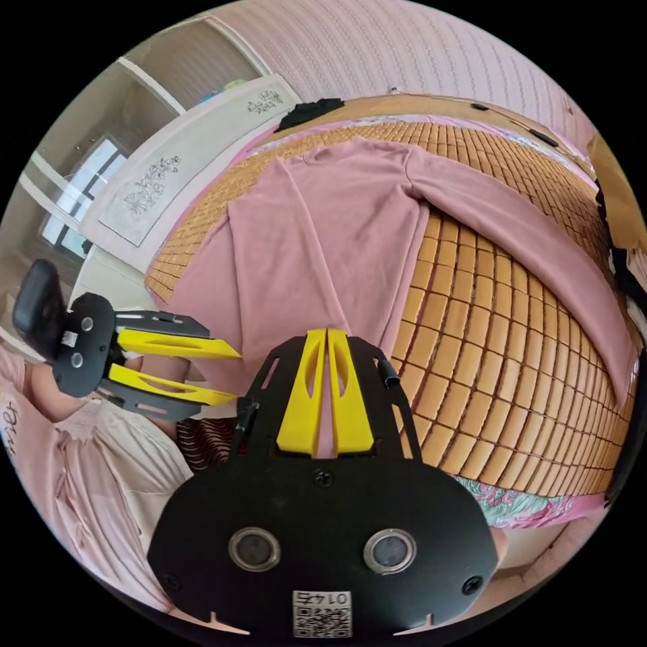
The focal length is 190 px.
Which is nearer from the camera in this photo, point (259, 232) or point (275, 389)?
point (275, 389)

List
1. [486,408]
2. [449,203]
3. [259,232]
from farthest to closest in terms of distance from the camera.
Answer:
[259,232] > [449,203] > [486,408]

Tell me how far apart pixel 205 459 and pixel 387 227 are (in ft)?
1.53

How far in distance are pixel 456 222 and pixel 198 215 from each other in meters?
0.88

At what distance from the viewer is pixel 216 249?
346 mm

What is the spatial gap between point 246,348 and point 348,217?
234mm

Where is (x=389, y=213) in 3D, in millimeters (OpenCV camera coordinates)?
(87, -157, 219)

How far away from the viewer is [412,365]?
165 mm

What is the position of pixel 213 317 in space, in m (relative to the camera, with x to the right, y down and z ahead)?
(-0.186, -0.023, 0.286)

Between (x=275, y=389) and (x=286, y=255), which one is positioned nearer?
(x=275, y=389)

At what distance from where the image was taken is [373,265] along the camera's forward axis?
0.673 ft

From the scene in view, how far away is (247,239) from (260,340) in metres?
0.20

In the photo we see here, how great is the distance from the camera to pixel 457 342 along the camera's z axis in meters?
0.15

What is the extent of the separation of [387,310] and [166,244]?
1.06 meters

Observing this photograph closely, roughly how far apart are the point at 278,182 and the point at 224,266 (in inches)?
9.57

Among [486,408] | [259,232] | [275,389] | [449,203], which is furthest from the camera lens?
[259,232]

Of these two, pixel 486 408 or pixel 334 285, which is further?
pixel 334 285

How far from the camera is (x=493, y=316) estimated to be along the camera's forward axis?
14.5 cm

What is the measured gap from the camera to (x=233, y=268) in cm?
30.0

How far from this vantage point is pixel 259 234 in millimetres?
301

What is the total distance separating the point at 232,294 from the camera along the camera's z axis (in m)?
0.28

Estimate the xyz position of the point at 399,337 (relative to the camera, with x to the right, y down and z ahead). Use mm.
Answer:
(75, 7, 178)

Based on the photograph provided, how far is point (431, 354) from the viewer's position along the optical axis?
0.528 feet
